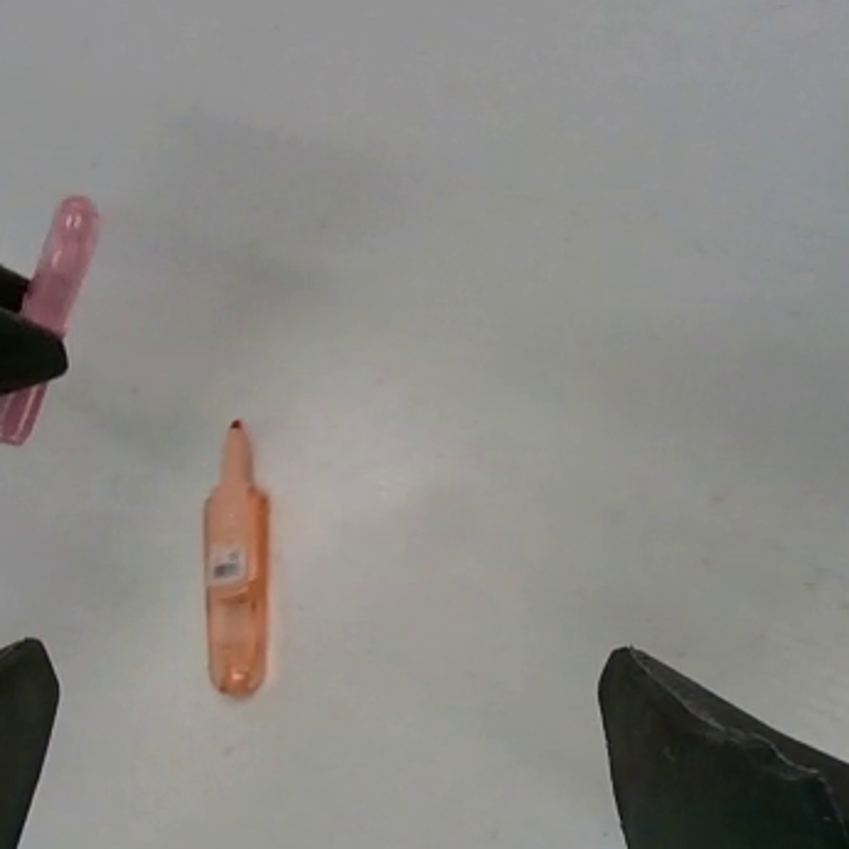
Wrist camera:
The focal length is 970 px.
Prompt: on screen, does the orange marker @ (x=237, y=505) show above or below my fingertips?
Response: above

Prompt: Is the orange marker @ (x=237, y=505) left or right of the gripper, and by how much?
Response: left 4.8 centimeters

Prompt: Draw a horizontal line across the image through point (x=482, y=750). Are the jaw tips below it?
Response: no

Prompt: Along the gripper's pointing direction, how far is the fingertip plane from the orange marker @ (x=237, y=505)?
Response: 18.3 centimeters

